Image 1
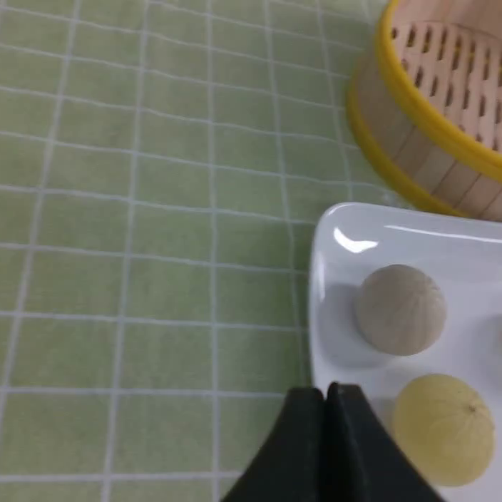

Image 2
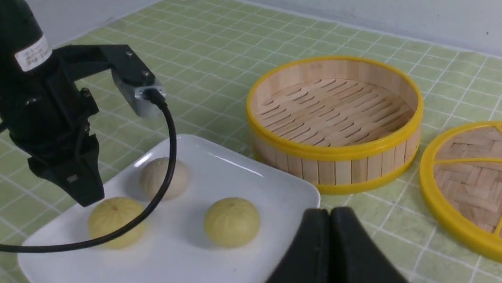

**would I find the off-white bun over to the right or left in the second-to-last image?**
Right.

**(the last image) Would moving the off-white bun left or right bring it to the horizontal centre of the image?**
Right.

